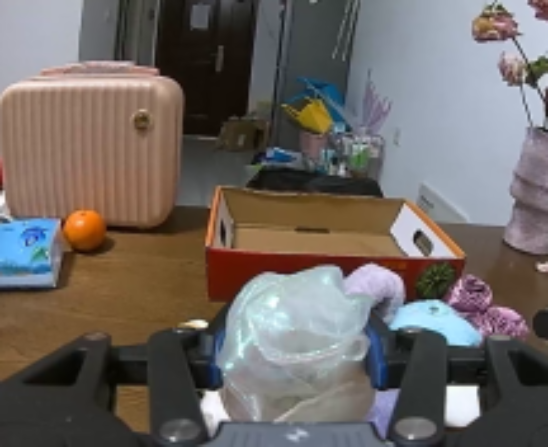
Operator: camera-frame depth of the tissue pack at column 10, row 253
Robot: 41.7 cm
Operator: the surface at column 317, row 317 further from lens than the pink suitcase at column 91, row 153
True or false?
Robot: False
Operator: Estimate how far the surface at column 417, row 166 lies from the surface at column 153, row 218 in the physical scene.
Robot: 142.4 cm
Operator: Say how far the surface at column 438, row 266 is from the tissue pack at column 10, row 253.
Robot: 52.9 cm
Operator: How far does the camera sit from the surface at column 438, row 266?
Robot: 47.4 cm
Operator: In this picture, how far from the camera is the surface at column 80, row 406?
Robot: 6.2 cm
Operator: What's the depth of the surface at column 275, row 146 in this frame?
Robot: 329.1 cm
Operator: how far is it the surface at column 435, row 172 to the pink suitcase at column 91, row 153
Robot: 137.0 cm
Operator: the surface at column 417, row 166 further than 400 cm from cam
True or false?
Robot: False
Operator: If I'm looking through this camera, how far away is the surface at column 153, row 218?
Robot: 60.9 cm
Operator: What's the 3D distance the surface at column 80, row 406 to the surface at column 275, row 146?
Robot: 329.7 cm
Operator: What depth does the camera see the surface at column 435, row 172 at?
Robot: 155.5 cm
